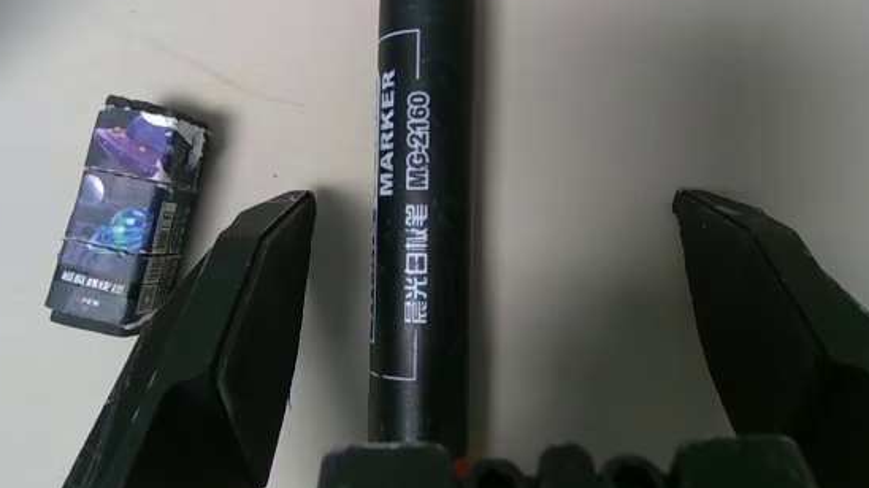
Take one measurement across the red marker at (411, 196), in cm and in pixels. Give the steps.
Actual span: about 1.8 cm
Endpoints: (377, 196), (472, 198)
Apparent span = sqrt((472 - 377)^2 + (198 - 196)^2) = 95 px
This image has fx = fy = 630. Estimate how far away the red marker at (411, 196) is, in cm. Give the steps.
Depth = focal length * actual span / apparent span = 630 * 1.8 / 95 = 11.9 cm
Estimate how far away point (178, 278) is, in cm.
12.9
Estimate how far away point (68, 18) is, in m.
0.13
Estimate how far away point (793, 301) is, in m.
0.08
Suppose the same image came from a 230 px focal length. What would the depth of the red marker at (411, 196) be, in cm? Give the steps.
Depth = focal length * actual span / apparent span = 230 * 1.8 / 95 = 4.4 cm
